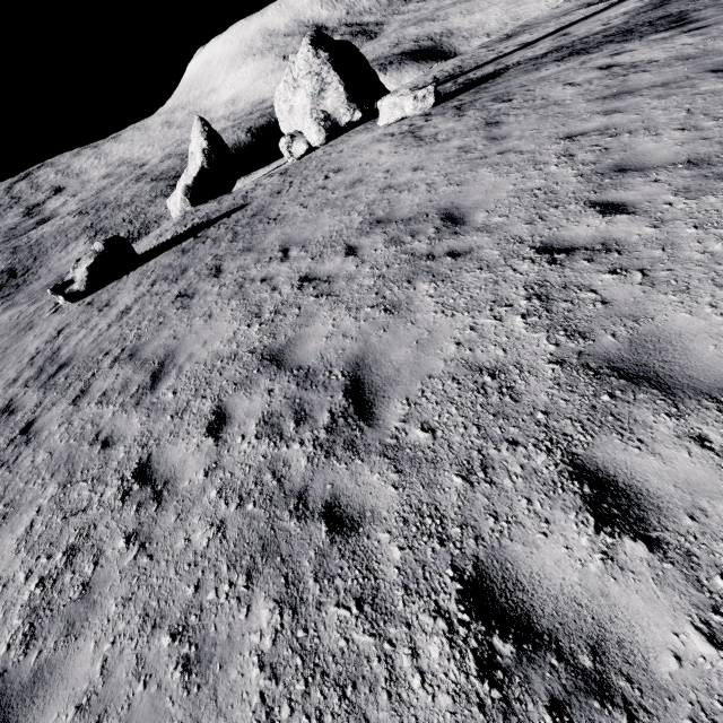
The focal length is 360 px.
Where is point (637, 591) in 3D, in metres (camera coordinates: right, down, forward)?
(1.57, 1.30, 2.05)

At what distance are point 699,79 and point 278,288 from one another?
8796 millimetres

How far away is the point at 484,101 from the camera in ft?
41.9

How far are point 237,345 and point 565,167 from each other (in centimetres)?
624

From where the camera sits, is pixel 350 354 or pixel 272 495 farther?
pixel 350 354

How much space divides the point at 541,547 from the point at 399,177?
9305 millimetres

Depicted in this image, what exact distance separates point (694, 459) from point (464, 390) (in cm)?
169

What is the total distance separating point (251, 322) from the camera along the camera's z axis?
20.8 feet

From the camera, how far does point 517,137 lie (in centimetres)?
820

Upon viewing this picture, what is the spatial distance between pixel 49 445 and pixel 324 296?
5.06 metres

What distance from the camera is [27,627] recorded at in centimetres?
339

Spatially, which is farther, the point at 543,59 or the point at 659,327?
the point at 543,59

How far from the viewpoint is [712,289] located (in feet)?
10.8

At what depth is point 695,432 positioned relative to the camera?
2.51 metres

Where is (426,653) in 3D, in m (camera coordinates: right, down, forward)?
(0.40, 1.78, 2.20)

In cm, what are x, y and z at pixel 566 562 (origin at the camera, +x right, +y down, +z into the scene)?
(129, 126, 227)

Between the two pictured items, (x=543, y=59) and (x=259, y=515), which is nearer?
(x=259, y=515)

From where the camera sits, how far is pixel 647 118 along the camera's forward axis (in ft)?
20.7

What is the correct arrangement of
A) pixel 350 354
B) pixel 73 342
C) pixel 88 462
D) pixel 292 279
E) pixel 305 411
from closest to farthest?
pixel 305 411, pixel 350 354, pixel 88 462, pixel 292 279, pixel 73 342

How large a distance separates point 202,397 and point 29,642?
2.87m

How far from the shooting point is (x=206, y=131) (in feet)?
92.8

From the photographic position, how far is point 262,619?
2691 millimetres

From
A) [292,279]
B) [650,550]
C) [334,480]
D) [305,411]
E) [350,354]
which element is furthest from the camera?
[292,279]
